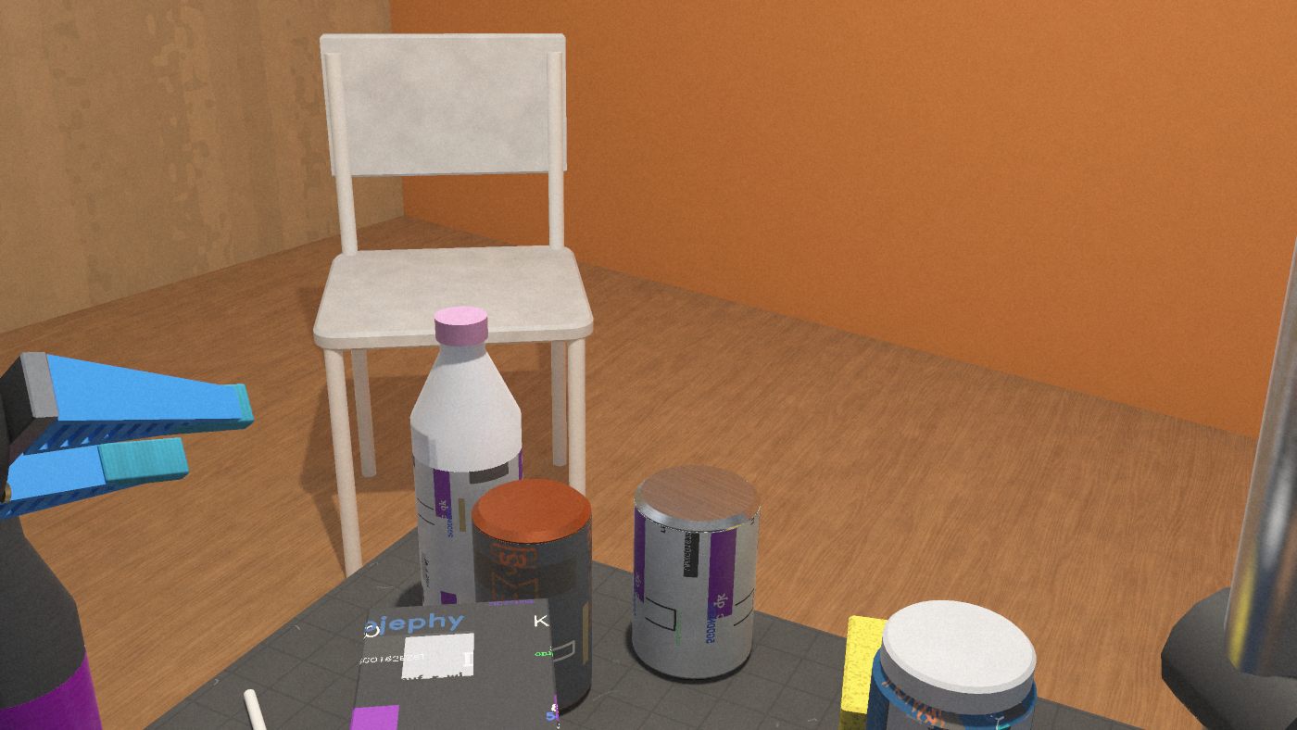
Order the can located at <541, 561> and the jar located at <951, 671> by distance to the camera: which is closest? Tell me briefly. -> The jar sits closer.
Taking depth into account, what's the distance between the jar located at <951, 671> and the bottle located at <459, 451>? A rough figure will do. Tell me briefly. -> roughly 30 cm
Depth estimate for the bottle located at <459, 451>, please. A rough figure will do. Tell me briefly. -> The depth is 67 cm.
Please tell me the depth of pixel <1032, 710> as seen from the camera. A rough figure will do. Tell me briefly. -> The depth is 52 cm.
